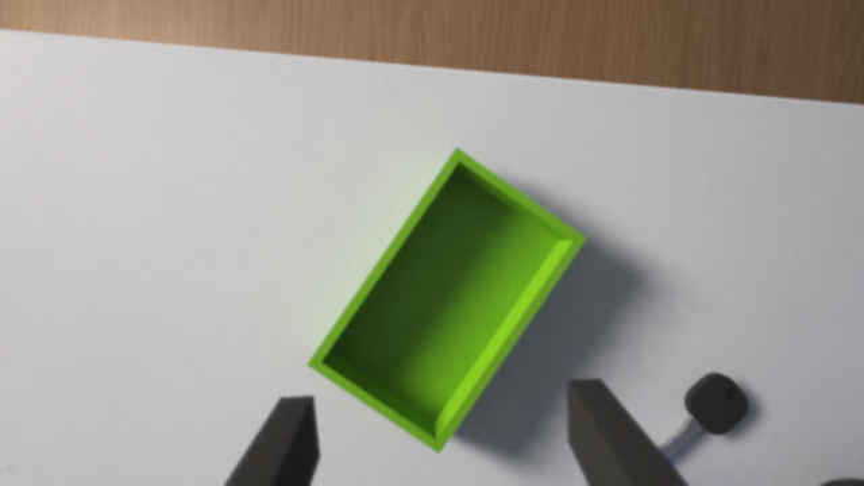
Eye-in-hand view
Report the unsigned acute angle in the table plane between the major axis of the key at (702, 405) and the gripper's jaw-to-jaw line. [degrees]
37
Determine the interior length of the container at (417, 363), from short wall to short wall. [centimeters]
8.1
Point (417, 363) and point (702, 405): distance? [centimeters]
10.8
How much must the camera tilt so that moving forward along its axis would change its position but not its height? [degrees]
88
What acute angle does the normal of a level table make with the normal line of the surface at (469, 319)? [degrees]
0
